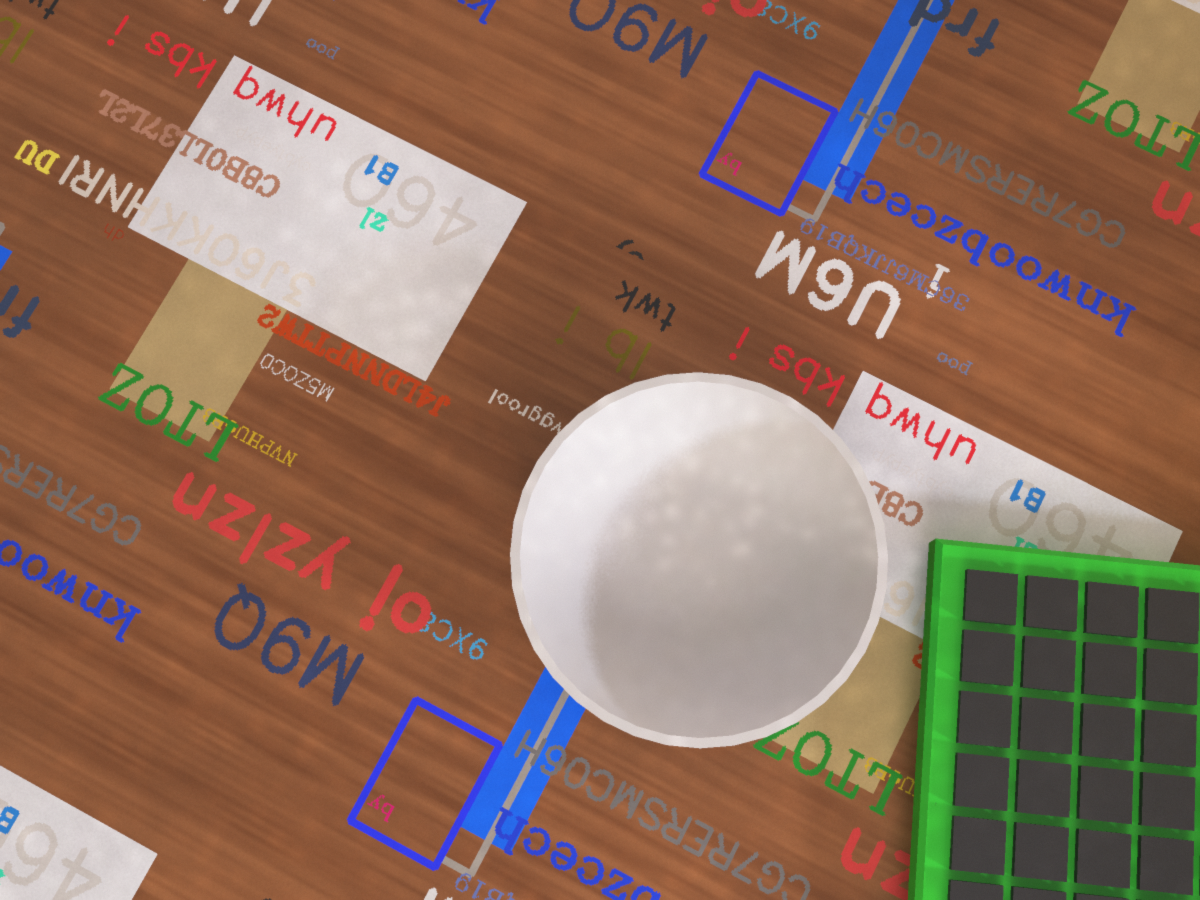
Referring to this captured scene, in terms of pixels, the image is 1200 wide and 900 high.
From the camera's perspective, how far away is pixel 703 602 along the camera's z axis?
1.576 ft

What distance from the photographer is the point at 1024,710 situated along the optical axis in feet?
1.513

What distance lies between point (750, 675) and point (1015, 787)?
8.8 centimetres

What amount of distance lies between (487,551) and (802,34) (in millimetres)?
213

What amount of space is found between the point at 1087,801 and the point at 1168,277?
0.589 ft

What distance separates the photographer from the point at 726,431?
0.481 meters

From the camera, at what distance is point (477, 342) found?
1.646 feet

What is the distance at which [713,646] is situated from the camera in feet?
1.567

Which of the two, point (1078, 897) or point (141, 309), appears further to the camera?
point (141, 309)

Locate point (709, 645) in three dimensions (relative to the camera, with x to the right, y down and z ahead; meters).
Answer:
(0.035, 0.063, 0.478)

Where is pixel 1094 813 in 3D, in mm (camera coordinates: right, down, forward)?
(151, 111, 455)

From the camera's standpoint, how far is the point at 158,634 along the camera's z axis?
482 mm

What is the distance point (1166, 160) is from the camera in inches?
20.29

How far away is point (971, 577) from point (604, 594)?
0.381 feet

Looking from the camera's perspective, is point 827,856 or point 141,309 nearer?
point 827,856

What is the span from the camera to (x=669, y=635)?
0.478 metres

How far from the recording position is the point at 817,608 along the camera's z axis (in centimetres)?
47.3

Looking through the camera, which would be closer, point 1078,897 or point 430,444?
point 1078,897

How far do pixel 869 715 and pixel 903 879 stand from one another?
51 millimetres

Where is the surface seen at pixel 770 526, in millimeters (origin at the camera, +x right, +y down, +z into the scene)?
(56, 25, 485)

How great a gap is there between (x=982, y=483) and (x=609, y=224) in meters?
0.153
